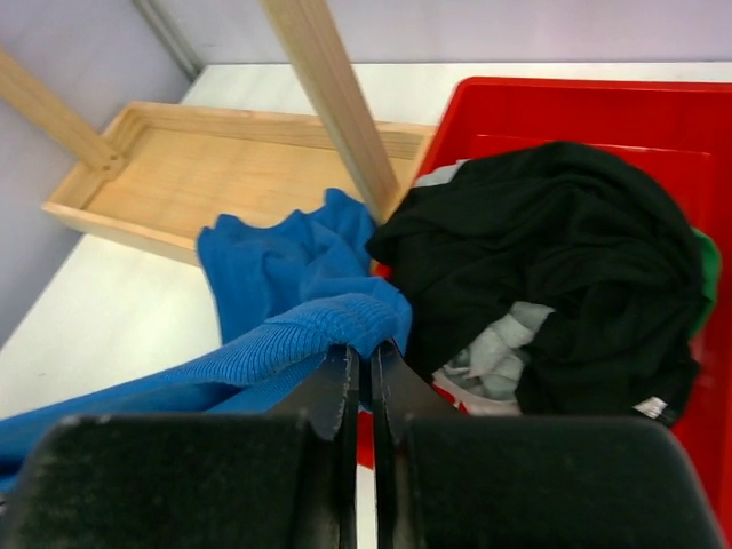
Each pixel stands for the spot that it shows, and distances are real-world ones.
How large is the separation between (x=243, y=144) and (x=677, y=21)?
58.6 cm

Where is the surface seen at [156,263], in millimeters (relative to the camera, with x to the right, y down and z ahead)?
(-300, -22, 623)

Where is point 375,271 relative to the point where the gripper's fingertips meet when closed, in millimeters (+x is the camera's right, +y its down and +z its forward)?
(7, -27, 277)

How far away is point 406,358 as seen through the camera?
15.07 inches

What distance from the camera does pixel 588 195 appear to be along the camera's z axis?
0.312 metres

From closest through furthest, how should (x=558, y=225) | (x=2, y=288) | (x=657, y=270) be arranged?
(x=657, y=270) < (x=558, y=225) < (x=2, y=288)

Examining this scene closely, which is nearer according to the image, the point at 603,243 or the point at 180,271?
the point at 603,243

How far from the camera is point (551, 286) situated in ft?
1.096

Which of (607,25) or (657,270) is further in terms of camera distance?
(607,25)

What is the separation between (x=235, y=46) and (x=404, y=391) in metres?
0.863

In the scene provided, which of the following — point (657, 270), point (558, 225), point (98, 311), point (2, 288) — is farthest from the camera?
point (2, 288)

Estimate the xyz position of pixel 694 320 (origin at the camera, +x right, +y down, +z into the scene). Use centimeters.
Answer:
(23.9, 3.0, 32.6)

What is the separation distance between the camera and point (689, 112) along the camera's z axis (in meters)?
0.441

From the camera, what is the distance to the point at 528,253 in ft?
1.133

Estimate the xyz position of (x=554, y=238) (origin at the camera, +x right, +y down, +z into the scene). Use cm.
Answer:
(13.6, -3.0, 33.1)

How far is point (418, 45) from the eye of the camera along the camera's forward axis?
0.656 m

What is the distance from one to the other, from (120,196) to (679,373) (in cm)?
76.7

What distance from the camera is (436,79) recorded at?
65.2 centimetres

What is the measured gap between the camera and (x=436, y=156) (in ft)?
1.561

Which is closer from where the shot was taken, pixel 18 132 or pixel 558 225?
pixel 558 225

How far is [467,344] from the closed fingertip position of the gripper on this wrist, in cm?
21.7

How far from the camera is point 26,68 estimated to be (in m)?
0.627

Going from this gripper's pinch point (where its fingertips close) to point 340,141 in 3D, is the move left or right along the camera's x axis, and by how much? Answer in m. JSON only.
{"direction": "left", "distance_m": 0.024}

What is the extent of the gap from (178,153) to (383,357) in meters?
0.728

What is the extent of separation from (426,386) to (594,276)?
259mm

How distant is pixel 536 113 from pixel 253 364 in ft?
1.596

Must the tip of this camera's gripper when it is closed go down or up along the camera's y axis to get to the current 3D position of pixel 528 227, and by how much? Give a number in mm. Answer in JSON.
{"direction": "up", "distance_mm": 59}
